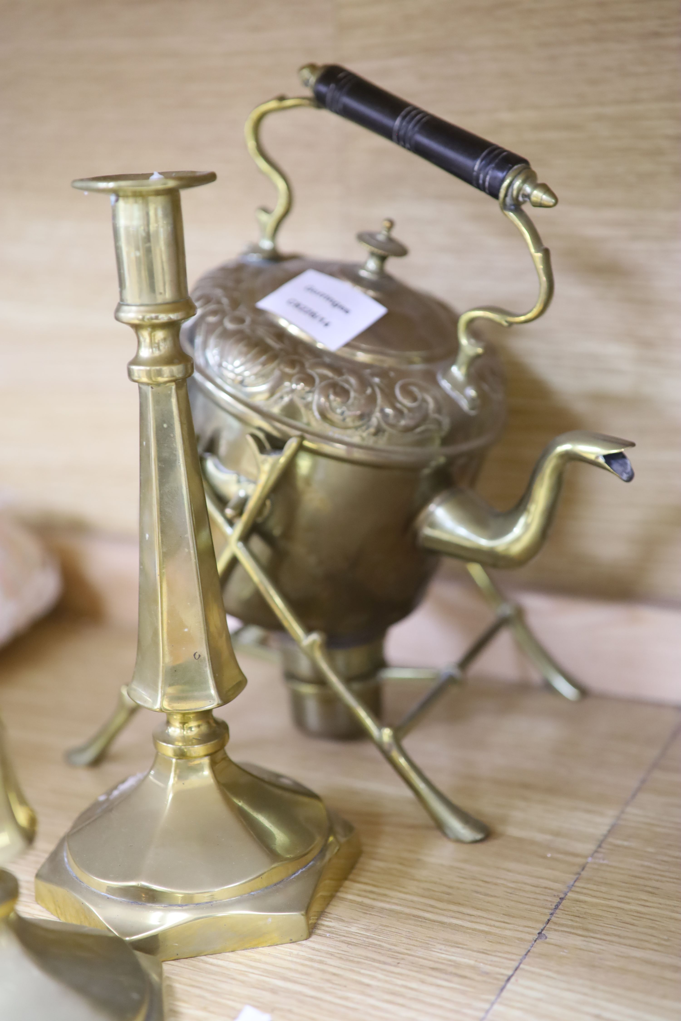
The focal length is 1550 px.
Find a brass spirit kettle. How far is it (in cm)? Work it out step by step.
Location: (368, 407)
Edges: (332, 729), (383, 91)
Size in the image = sqrt((383 - 332)**2 + (729 - 91)**2) = 640 px
Physical size ~ 23.1 cm
Distance = focal length * physical size / size in the image = 1550 * 23.1 / 640 = 55.9 cm
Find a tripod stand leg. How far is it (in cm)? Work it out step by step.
Location: (338, 685)
Edges: (206, 492), (470, 841)
Size in the image = sqrt((470 - 206)**2 + (841 - 492)**2) = 438 px
Physical size ~ 15.9 cm
Distance = focal length * physical size / size in the image = 1550 * 15.9 / 438 = 56.3 cm
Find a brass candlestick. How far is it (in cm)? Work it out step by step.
Location: (189, 797)
Edges: (146, 179), (207, 951)
Size in the image = sqrt((207 - 146)**2 + (951 - 179)**2) = 774 px
Physical size ~ 25.1 cm
Distance = focal length * physical size / size in the image = 1550 * 25.1 / 774 = 50.3 cm
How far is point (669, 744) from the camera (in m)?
0.623
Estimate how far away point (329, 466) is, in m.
0.549
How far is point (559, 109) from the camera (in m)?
0.619
